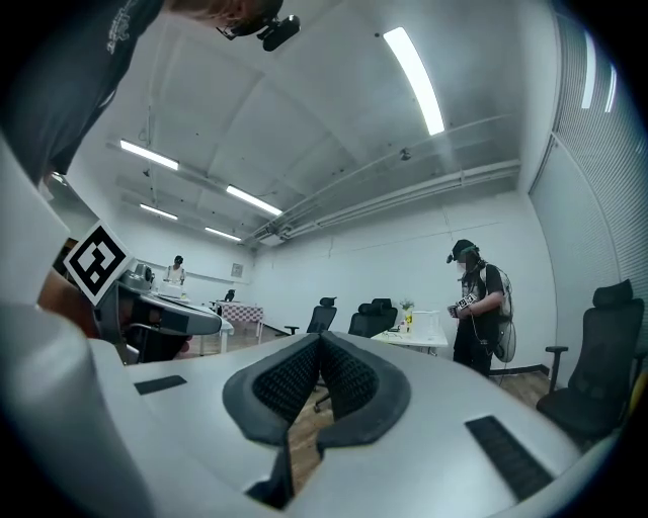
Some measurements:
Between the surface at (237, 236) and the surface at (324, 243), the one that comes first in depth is the surface at (324, 243).
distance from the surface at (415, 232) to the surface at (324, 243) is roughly 7ft
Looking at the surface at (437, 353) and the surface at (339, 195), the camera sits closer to the surface at (437, 353).
